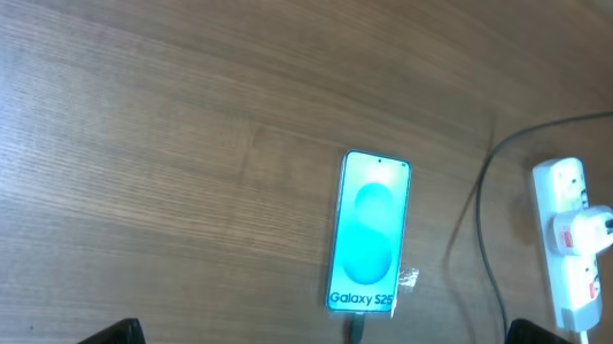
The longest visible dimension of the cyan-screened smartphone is 15 centimetres.
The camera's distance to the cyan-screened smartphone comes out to 35 centimetres.
